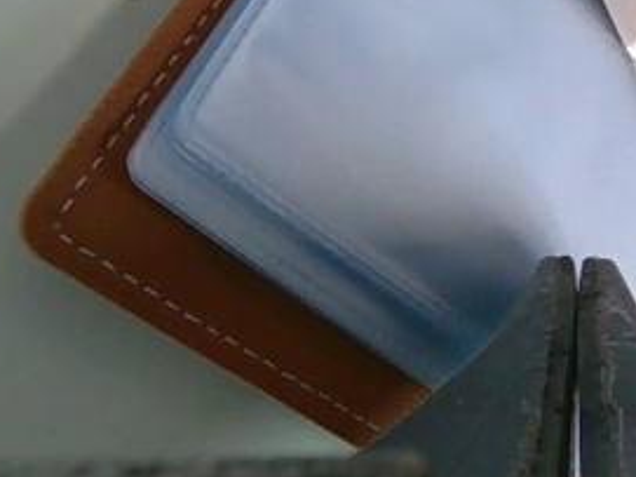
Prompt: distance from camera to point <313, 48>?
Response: ~132 mm.

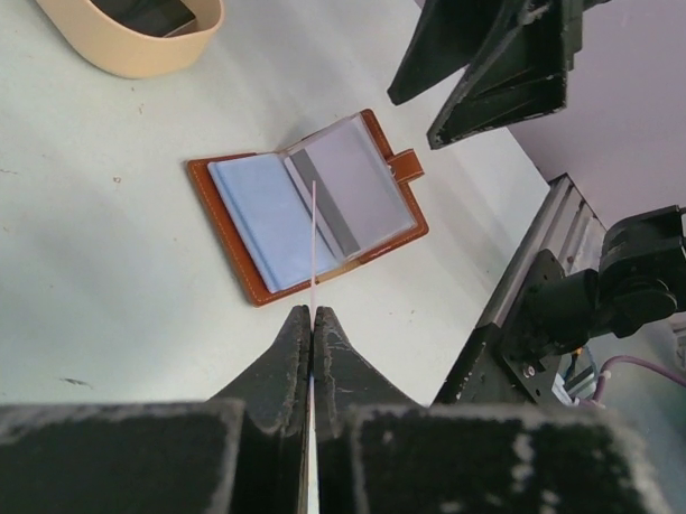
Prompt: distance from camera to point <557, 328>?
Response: ~460 mm.

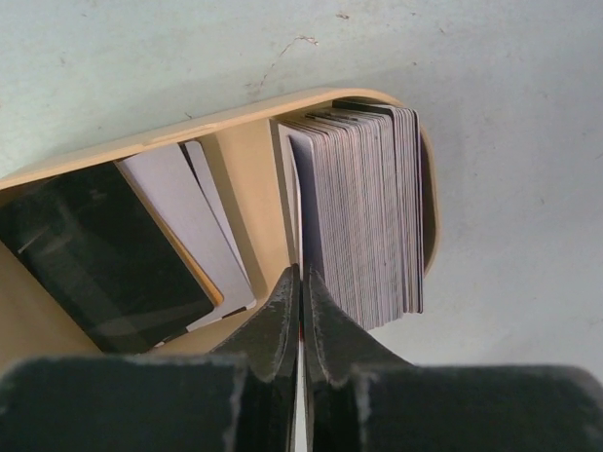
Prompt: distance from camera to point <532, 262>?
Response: ~268 mm.

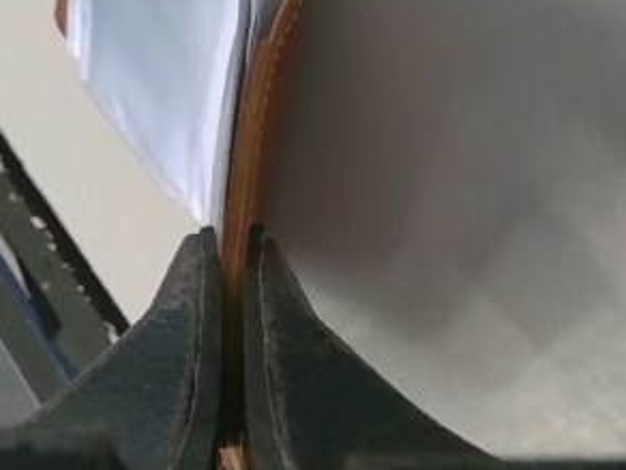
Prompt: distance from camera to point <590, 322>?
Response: ~164 mm.

